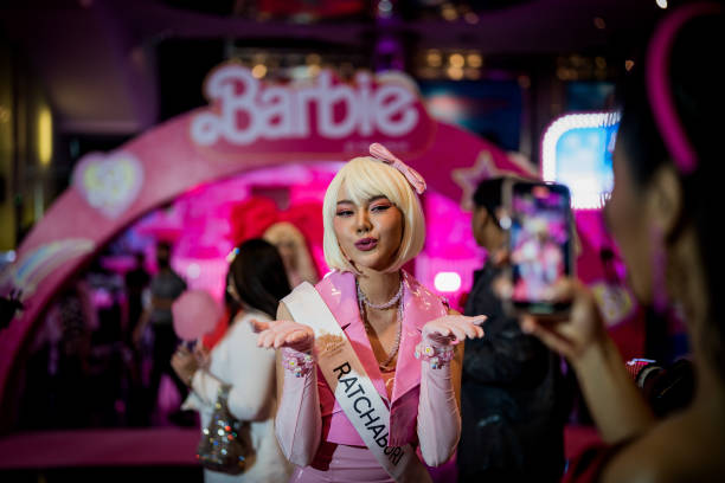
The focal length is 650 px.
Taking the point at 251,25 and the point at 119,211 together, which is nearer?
the point at 119,211

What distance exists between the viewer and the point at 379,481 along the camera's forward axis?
186 centimetres

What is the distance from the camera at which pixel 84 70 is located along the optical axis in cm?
1075

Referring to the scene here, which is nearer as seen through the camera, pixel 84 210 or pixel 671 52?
pixel 671 52

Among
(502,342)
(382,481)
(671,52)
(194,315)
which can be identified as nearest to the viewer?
(671,52)

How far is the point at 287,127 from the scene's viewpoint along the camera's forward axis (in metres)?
6.07

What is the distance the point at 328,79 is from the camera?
601cm

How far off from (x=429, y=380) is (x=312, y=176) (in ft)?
23.5

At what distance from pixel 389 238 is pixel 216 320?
4.86 ft

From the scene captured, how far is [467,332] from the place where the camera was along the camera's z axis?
1.59 m

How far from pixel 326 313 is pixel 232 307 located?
4.14 ft

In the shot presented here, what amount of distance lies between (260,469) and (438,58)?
10461 millimetres

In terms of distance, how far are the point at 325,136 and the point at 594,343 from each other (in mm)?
5224

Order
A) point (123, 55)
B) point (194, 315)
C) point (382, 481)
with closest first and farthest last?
point (382, 481) < point (194, 315) < point (123, 55)

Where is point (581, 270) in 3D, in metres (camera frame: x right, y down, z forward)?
(1.95, 0.26, 5.80)

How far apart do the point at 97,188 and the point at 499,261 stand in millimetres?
5708

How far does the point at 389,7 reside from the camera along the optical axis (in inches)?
401

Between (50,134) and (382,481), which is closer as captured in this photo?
(382,481)

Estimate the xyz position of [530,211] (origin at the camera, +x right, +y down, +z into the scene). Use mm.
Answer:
(263, -47, 1020)

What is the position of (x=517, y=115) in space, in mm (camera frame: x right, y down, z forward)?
(2846, -2323, 11953)

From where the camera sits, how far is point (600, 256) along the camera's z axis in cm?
581

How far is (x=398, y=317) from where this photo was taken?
1980mm

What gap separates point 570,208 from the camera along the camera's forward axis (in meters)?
1.08
